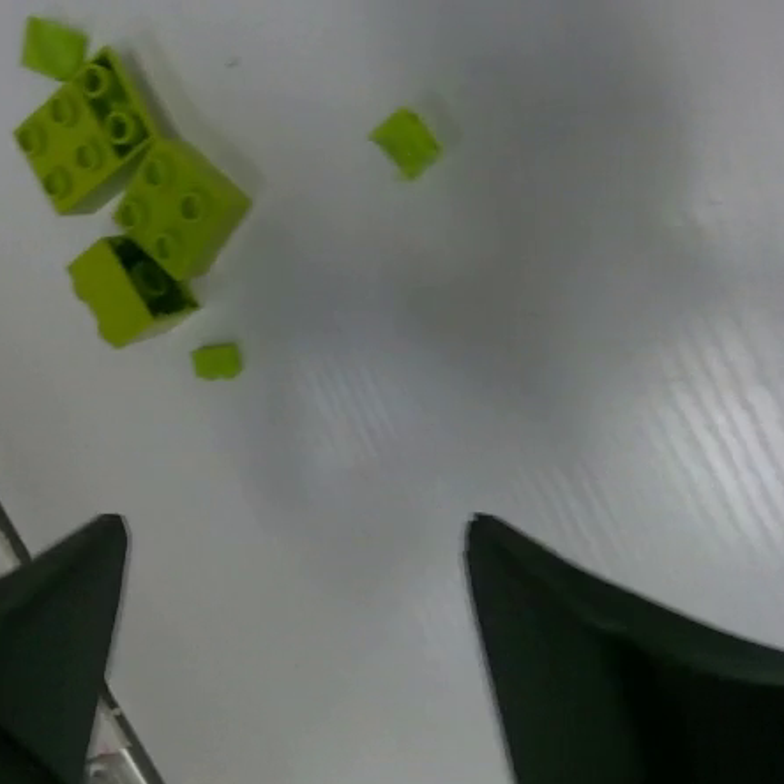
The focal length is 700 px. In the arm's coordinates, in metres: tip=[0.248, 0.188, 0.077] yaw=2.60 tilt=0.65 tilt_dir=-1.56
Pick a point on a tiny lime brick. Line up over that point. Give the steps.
Tiny lime brick: pixel (407, 140)
Going straight down, the gripper lands at: (401, 416)
Gap right in the image ≈ 0.001 m
Gap up in the image ≈ 0.085 m
Image right, in the arm's axes = (cos(yaw), sin(yaw)) = (cos(2.60), sin(2.60)) = (-0.857, 0.516)
Image up, in the arm's axes = (-sin(yaw), cos(yaw)) = (-0.516, -0.857)
Move = gap right · image right + gap up · image up = 0.001 · (-0.857, 0.516) + 0.085 · (-0.516, -0.857) = (-0.045, -0.072) m
New position = tip + move = (0.248, 0.188) + (-0.045, -0.072) = (0.203, 0.116) m
Length of the move = √((-0.045)² + (-0.072)²) = 0.085 m
Already lined up (within 0.02 m)? 0.085 ≥ 0.02, so no
